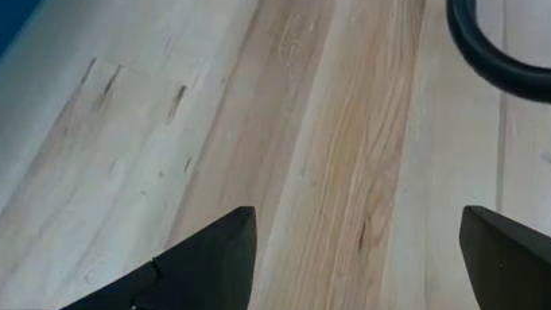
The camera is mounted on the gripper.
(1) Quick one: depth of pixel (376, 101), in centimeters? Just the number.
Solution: 18.8
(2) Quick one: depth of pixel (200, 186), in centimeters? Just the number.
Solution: 16.4
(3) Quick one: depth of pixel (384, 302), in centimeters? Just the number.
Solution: 15.3
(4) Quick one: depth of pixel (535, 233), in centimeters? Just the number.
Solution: 8.2
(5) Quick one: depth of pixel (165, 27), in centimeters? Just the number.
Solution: 19.2
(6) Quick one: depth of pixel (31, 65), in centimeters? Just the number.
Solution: 17.8
